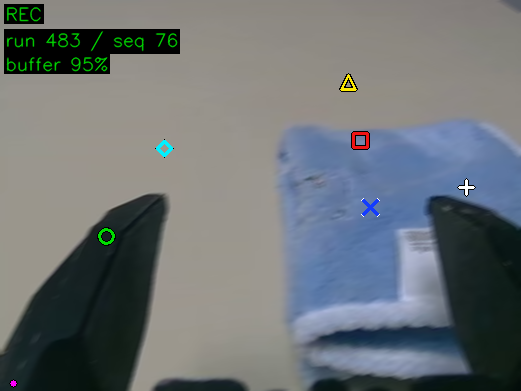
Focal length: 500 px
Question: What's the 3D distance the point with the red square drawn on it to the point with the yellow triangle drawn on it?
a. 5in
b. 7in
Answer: b

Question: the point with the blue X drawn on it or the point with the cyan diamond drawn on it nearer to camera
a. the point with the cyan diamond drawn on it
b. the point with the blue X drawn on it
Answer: b

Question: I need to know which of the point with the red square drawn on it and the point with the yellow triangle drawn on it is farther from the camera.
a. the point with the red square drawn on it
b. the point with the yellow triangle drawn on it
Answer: b

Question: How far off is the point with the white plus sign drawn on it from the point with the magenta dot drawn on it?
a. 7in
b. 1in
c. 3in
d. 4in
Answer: a

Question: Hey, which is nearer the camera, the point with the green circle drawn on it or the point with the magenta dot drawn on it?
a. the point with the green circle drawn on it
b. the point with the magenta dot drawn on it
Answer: b

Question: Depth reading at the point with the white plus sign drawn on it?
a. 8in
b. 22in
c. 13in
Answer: a

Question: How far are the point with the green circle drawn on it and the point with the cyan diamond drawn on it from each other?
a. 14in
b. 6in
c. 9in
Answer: c

